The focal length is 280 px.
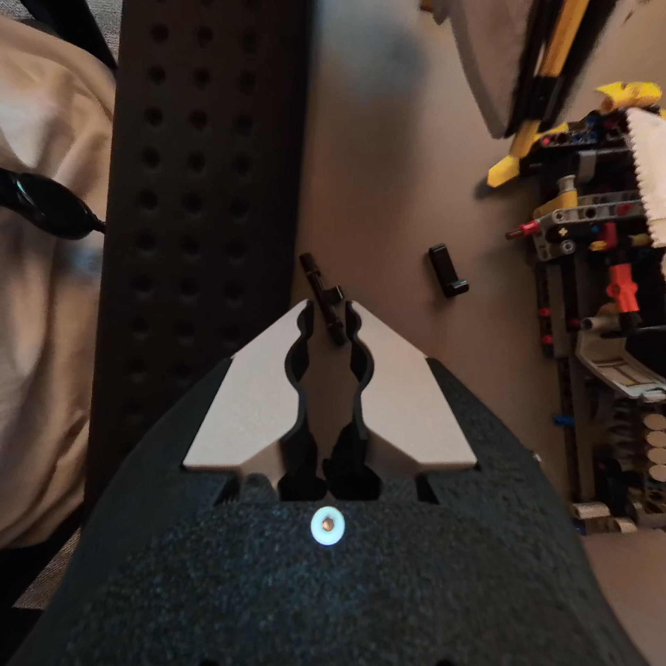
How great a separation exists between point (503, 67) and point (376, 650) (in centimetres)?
11.0

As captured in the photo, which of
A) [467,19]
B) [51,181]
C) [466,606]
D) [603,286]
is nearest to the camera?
[466,606]

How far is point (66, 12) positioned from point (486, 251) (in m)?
0.415

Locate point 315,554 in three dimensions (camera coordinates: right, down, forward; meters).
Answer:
(-0.003, 0.036, 0.046)

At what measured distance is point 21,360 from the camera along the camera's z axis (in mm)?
138

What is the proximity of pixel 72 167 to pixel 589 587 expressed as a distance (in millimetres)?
263

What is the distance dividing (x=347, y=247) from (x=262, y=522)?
0.146 m

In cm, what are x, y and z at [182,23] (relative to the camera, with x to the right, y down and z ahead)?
(-7.7, -15.8, 14.3)

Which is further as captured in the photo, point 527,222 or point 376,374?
point 527,222

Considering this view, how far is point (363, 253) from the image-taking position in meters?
0.167

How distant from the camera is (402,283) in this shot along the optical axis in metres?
0.168

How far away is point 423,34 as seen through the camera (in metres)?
0.167

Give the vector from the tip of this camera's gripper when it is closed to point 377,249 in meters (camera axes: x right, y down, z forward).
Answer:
(0.028, -0.035, 0.015)

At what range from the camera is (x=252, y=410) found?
76mm

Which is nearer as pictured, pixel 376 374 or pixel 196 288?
pixel 376 374

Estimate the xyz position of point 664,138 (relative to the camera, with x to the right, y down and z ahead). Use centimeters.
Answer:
(14.3, -8.4, 12.1)

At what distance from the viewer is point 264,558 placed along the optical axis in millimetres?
46

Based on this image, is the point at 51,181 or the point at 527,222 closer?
the point at 51,181

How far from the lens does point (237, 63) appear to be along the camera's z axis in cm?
14.3

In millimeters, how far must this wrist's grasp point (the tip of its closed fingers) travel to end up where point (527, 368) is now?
125

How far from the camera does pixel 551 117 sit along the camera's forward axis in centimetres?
6.8

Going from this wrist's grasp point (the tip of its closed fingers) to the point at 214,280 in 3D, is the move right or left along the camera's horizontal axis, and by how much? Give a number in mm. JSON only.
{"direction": "left", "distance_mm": 60}

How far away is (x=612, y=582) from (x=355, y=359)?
0.724 feet

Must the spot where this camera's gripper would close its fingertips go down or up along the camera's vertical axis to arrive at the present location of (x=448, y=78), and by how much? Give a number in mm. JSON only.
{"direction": "up", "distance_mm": 137}

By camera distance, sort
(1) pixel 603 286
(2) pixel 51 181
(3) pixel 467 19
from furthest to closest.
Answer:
(1) pixel 603 286 → (2) pixel 51 181 → (3) pixel 467 19

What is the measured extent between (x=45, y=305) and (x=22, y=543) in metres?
0.194

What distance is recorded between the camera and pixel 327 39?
16.6cm
